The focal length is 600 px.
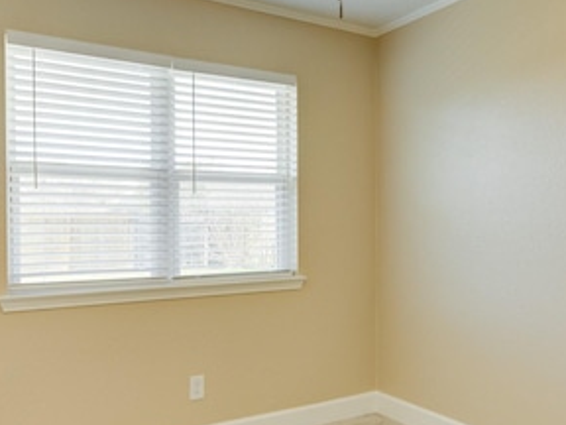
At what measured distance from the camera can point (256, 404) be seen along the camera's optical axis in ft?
10.9

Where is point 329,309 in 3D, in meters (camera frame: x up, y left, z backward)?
(-0.59, -0.29, -3.58)

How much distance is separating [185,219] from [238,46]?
38.8 inches

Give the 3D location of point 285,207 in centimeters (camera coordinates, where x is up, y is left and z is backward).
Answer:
(3, -3, -348)

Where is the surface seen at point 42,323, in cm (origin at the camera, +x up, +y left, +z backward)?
(-51, 108, -278)

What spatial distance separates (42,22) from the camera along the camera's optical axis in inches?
110

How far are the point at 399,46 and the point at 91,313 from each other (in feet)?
7.52

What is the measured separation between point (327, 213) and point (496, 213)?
1.04 metres

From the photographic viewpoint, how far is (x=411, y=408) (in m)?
3.44

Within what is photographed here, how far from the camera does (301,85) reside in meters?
3.49

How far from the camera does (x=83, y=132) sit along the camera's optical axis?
2868 mm

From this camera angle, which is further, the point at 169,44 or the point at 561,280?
the point at 169,44

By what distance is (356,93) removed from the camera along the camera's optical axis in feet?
12.1

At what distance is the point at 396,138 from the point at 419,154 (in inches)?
9.5

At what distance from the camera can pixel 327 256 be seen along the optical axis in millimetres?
3576

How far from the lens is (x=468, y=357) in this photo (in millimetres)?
3071

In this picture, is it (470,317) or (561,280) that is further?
(470,317)

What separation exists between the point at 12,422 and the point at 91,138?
1317 mm

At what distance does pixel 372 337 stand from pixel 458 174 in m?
1.23

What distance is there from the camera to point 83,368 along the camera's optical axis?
2866 millimetres

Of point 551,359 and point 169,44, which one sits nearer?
point 551,359
